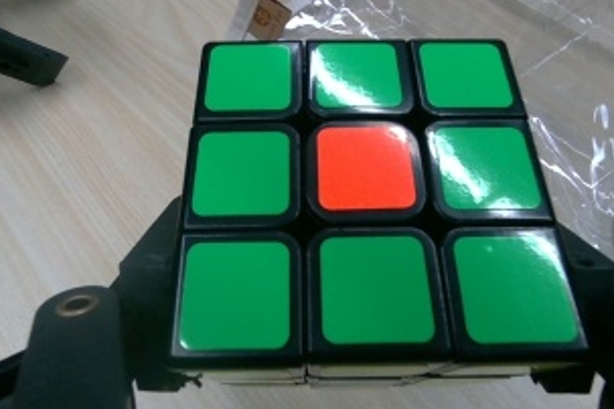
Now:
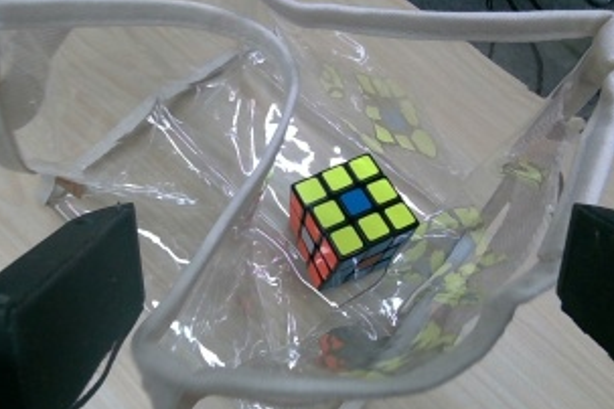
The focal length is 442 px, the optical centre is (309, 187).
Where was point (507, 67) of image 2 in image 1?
hidden
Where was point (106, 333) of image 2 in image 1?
on the gripper
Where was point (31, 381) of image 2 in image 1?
on the gripper
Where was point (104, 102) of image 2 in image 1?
out of view
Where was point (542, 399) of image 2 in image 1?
out of view
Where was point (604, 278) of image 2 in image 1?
on the gripper
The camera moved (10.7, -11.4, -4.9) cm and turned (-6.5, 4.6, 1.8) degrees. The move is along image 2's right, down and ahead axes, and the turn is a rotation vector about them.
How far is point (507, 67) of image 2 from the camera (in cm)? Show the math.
In image 1: hidden, so can't triangulate
Depth by eye: about 125.4 cm
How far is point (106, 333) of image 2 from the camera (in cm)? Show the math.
In image 1: it moves with the camera, so can't triangulate
Depth by eye: about 7.4 cm
